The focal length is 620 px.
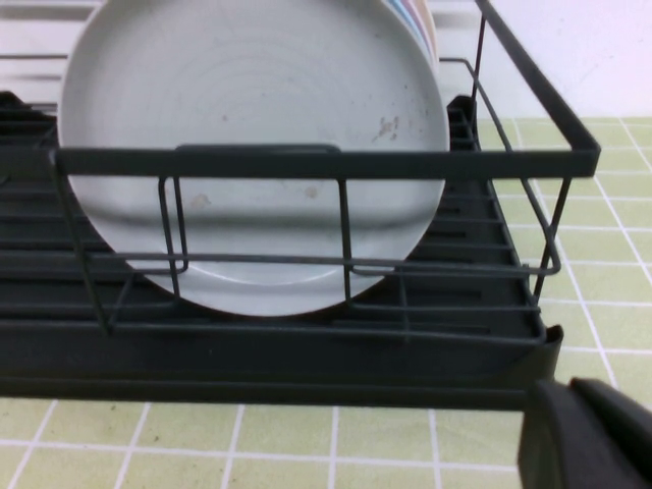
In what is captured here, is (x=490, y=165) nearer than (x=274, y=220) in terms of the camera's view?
Yes

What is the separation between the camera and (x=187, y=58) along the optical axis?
0.295 m

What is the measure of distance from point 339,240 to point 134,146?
12.0cm

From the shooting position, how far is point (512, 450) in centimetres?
30.4

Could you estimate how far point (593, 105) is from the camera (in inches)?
22.39

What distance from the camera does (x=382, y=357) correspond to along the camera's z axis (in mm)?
308

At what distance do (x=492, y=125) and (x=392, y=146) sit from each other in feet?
0.909

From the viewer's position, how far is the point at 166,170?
246 mm

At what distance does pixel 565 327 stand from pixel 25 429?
30.1 centimetres

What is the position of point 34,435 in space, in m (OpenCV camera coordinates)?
(-0.147, 0.090, 0.316)

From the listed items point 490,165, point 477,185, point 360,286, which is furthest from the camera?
point 477,185

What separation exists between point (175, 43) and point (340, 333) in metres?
0.157

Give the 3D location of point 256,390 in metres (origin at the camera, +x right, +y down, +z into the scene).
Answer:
(-0.035, 0.070, 0.325)

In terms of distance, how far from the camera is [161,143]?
0.317 m

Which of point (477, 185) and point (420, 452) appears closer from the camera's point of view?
point (420, 452)

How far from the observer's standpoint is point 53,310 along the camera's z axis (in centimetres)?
34.2

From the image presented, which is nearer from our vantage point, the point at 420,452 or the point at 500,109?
the point at 420,452

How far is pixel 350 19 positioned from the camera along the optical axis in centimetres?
28.0

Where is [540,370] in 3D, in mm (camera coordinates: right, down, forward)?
(105, 54, 302)

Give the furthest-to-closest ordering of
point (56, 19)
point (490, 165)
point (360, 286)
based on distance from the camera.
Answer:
point (56, 19) → point (360, 286) → point (490, 165)

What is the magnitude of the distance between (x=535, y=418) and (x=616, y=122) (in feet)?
1.746

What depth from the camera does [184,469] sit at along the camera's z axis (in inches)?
11.93

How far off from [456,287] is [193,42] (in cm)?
19.3
